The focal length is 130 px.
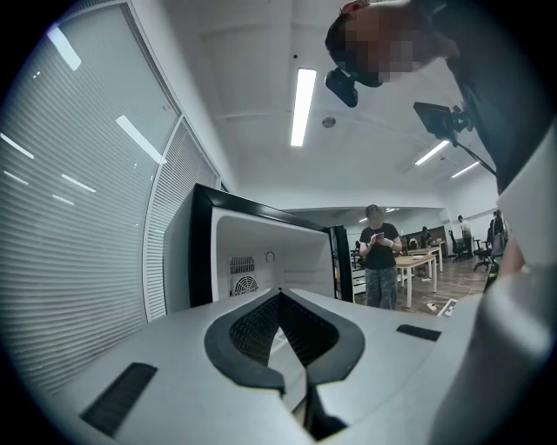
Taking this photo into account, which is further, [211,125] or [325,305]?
[211,125]

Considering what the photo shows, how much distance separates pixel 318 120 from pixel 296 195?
1685 millimetres

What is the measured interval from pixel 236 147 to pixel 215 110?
1073mm

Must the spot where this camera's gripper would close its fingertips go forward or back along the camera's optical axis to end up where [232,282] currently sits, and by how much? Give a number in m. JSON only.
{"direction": "forward", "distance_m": 0.231}

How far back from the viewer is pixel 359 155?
296.1 centimetres

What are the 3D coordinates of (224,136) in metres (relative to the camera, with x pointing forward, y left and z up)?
(2.015, 0.962, 1.611)

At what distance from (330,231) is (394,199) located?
4.200 metres

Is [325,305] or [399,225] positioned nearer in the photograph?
[325,305]

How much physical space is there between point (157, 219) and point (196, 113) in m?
1.276

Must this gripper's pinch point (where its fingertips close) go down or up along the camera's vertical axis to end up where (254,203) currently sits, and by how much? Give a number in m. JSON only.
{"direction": "up", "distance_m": 0.083}

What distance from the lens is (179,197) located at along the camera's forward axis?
3.175 ft

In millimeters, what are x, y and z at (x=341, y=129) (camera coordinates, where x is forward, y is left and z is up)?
(2339, -1369, 2077)

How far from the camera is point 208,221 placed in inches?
4.92

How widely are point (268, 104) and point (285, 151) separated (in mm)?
1166

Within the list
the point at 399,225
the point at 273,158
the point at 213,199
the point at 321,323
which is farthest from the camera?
the point at 399,225

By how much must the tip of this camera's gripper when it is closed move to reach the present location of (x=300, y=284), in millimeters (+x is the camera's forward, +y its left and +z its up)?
(336, -72, -160)

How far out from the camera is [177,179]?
0.937 metres

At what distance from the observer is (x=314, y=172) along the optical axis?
122.84 inches

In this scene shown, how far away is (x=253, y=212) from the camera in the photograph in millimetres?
176

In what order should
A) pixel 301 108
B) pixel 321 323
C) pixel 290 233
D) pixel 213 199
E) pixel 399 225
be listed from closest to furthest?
pixel 321 323
pixel 213 199
pixel 290 233
pixel 301 108
pixel 399 225

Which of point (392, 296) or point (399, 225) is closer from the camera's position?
point (392, 296)

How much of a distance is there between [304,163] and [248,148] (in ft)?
4.684

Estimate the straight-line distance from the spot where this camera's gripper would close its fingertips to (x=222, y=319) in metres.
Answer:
0.063

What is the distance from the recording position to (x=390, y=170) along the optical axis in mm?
3225

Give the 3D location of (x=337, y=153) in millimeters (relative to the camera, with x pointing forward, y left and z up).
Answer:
(2963, -1498, 1840)

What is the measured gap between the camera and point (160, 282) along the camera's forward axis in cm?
66.0

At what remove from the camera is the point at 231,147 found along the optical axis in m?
2.417
